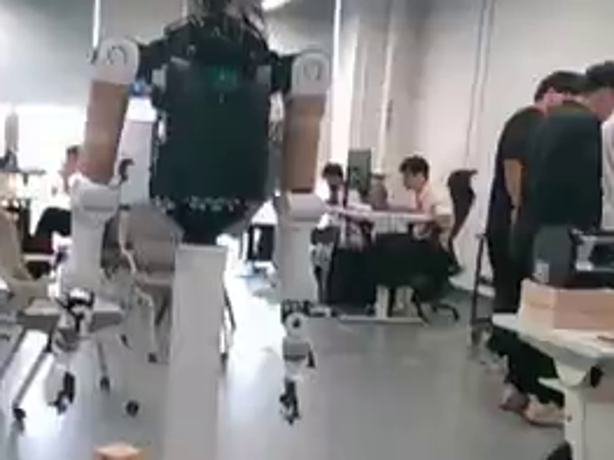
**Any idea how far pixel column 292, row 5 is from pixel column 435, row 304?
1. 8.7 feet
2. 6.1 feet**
1

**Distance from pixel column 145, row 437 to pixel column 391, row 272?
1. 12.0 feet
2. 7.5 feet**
1

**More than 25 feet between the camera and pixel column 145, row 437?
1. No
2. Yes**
1

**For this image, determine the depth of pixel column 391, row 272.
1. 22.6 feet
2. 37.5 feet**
1

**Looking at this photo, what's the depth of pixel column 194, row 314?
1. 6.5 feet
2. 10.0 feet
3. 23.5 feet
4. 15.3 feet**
1

